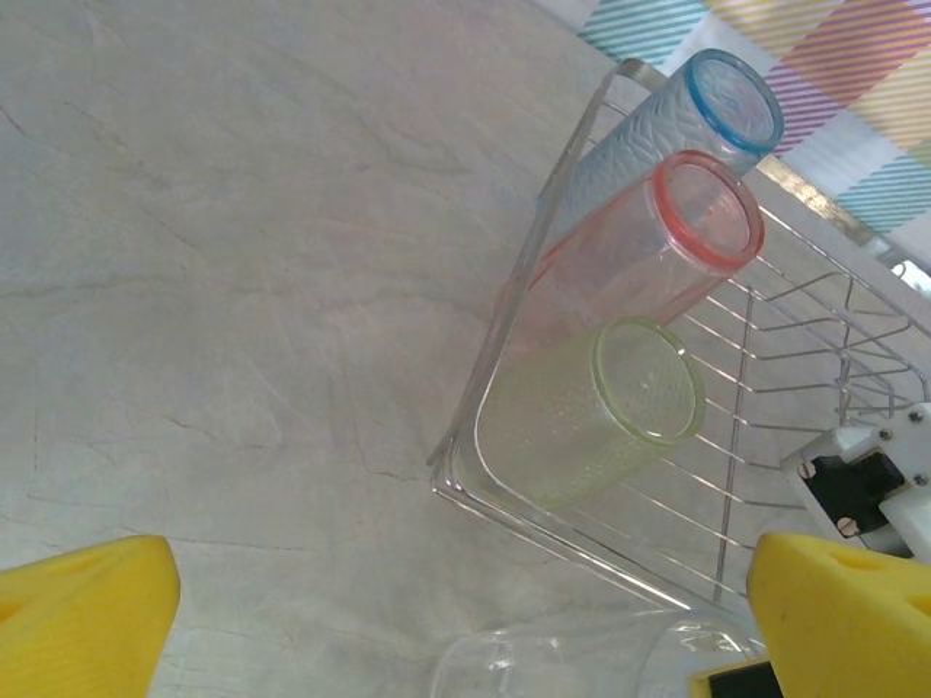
side shift to align with the blue cup at pixel (698, 122) (mm): right: 121
required lateral move for the yellow-green cup at pixel (597, 409): right
the pink-red cup at pixel (655, 247) gripper-relative location (mm): right: 86 / up: 4 / forward: 174
the blue cup at pixel (698, 122) camera range (mm): 285
forward gap from fingertips along the tool axis to the yellow-green cup at pixel (597, 409) (mm): 122
